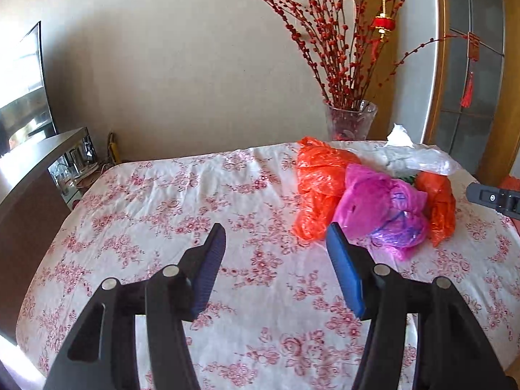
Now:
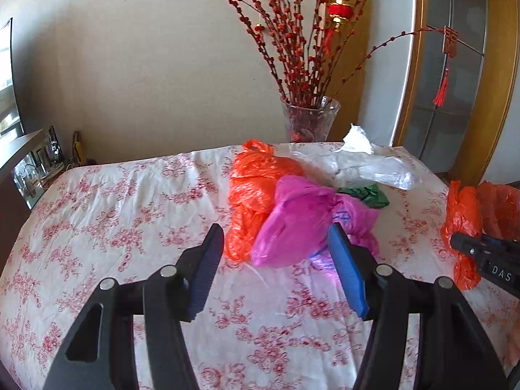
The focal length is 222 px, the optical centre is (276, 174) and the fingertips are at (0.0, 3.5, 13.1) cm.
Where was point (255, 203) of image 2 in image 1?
[325, 188]
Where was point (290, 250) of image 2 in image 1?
[361, 225]
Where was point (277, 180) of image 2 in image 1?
[344, 168]
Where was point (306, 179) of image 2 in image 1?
[366, 167]
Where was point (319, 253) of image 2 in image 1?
[381, 228]
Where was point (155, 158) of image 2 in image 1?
[212, 154]
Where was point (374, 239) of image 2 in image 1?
[423, 218]
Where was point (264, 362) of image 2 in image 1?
[341, 327]
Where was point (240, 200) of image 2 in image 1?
[310, 186]
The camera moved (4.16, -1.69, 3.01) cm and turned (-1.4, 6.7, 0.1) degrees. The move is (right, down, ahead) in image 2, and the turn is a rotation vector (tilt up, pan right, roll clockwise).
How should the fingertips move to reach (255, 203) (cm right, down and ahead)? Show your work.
Same point in image 1: (325, 188)
Lens distortion: small
Without the rotation = (325, 188) rotated by (1.4, -6.7, -0.1) degrees = (298, 182)
Disparity in x = 298 - 255 = 43 px
Pixels from centre = 298 - 276 = 22 px
Depth = (focal length * move right - pixels from centre * move ahead) / disparity = (222 * 4.16 - 22 * 3.01) / 43 = (923.52 - 66.22) / 43 = 857.3 / 43 = 19.9 cm
Right of the camera = (x - centre x) * depth / focal length = (255 - 276) * 19.9 / 222 = -1.9 cm
Down from the camera = (y - centre y) * depth / focal length = (203 - 174) * 19.9 / 222 = 2.6 cm
Offset = (right, down, depth) - fingertips = (-1.9, 2.6, 19.9) - (0.0, 3.5, 13.1) = (-1.9, -0.9, 6.8) cm
Would the fingertips close on that exact spot? no
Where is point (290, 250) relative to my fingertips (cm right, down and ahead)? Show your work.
Same point in image 1: (361, 225)
Lens distortion: too large to triangulate
Estimated depth: about 15.3 cm
Right of the camera: about 1.0 cm
Down from the camera: about 5.5 cm
Offset = (right, down, depth) - fingertips = (1.0, 5.5, 15.3) - (0.0, 3.5, 13.1) = (1.0, 2.0, 2.2) cm
Would the fingertips close on that exact spot? no
